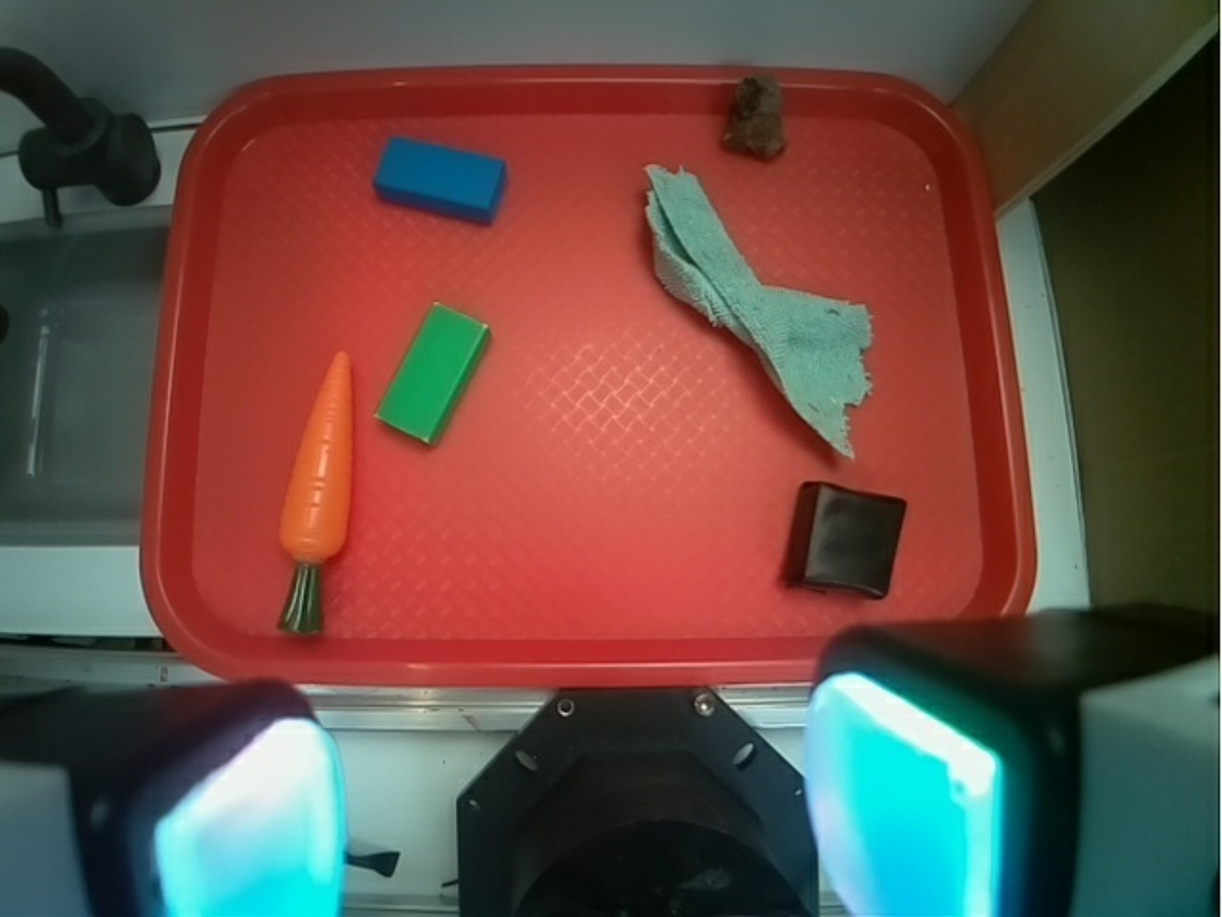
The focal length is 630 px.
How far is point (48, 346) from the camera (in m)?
0.32
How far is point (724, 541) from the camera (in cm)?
31.1
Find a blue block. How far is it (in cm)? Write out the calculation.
Pixel: (442, 176)
Edge pixels: (379, 165), (503, 194)
Span in the image = √((503 − 379)² + (194 − 165)²) = 127 px
Real span ≈ 6.6 cm
Depth = focal length × real span ÷ span in the image = 630 × 6.6 ÷ 127 = 32.7 cm
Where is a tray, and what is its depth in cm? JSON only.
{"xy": [575, 652], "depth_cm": 29.6}
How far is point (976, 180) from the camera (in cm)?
32.4
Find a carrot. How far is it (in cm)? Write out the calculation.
Pixel: (319, 488)
Edge pixels: (303, 635), (330, 363)
Span in the image = √((330 − 303)² + (635 − 363)²) = 273 px
Real span ≈ 13.1 cm
Depth = focal length × real span ÷ span in the image = 630 × 13.1 ÷ 273 = 30.2 cm
